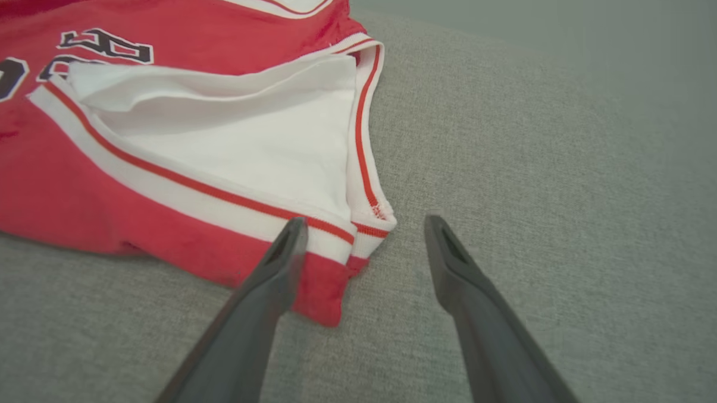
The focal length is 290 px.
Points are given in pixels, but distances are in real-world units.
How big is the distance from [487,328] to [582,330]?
9.9 centimetres

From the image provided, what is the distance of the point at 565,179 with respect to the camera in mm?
179

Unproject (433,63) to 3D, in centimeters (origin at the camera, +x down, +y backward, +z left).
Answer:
(-11.1, -23.6, -6.0)

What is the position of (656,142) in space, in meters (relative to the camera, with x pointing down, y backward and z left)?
(-0.046, -0.224, -0.233)

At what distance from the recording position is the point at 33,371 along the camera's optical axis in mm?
98

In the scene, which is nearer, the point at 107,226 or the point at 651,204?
the point at 107,226

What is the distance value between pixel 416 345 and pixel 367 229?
2.01 inches

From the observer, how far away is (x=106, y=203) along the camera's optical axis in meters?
0.11

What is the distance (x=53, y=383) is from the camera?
97 mm

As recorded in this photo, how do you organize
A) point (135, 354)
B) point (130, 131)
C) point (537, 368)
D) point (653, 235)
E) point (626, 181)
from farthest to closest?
point (626, 181) → point (653, 235) → point (130, 131) → point (135, 354) → point (537, 368)

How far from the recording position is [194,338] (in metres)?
0.11

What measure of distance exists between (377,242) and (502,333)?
0.07 m

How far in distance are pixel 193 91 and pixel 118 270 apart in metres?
0.09

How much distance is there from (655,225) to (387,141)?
0.17 meters

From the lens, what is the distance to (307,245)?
0.11 metres

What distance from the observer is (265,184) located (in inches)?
5.05

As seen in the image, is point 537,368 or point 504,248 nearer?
point 537,368

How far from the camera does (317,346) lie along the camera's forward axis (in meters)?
0.11

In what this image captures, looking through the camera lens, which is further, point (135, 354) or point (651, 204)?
point (651, 204)

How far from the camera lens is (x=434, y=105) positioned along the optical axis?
0.20 metres

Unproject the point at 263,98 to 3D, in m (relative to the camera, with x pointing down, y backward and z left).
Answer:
(-0.054, -0.151, 0.050)

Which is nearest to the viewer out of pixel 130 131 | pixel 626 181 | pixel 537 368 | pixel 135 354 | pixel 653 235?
pixel 537 368
